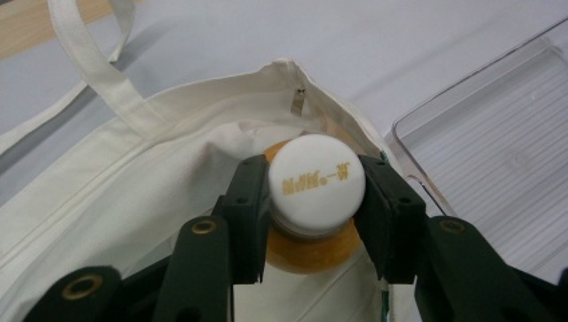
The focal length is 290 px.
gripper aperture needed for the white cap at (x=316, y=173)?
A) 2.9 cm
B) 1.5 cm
A) 2.9 cm
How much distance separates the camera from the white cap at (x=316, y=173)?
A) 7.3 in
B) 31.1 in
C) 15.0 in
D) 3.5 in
D) 3.5 in
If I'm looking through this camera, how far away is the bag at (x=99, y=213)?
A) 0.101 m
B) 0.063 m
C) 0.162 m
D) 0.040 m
C) 0.162 m
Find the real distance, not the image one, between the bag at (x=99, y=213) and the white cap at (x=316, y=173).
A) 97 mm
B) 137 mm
B) 137 mm
